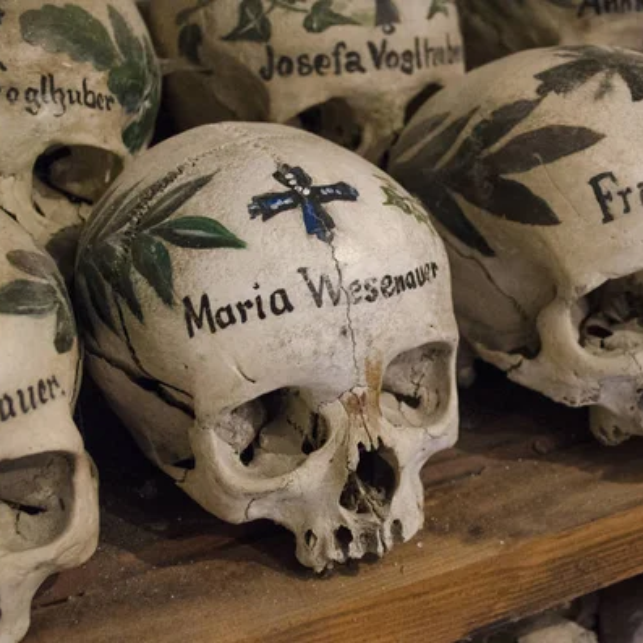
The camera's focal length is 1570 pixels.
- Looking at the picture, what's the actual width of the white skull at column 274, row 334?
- Around 12.9 centimeters.
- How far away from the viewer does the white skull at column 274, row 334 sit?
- Around 54.1 centimeters.
